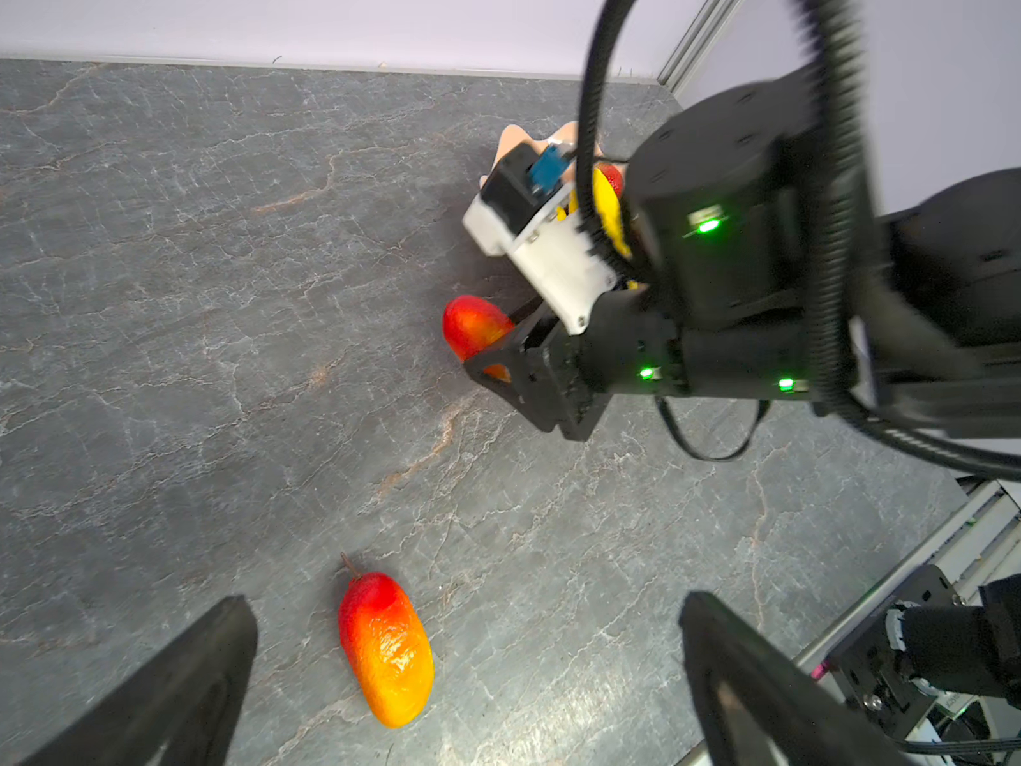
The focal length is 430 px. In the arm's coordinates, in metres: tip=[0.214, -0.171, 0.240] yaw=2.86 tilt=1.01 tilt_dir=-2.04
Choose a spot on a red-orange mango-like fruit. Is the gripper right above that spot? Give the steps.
Red-orange mango-like fruit: at (386, 650)
Where the gripper would land: (361, 633)
Offset right in the image ≈ 0.015 m
Offset up in the image ≈ -0.008 m
Image right, in the arm's axes = (cos(yaw), sin(yaw)) = (cos(2.86), sin(2.86)) = (-0.961, 0.278)
Image up, in the arm's axes = (-sin(yaw), cos(yaw)) = (-0.278, -0.961)
Move = offset right * image right + offset up * image up = 0.015 * (-0.961, 0.278) + (-0.008) * (-0.278, -0.961) = (-0.012, 0.012) m
New position = tip + move = (0.214, -0.171) + (-0.012, 0.012) = (0.202, -0.159) m
Length of the move = sqrt((-0.012)^2 + 0.012^2) = 0.017 m
Lined up (within 0.02 m)? 0.017 < 0.02, so yes
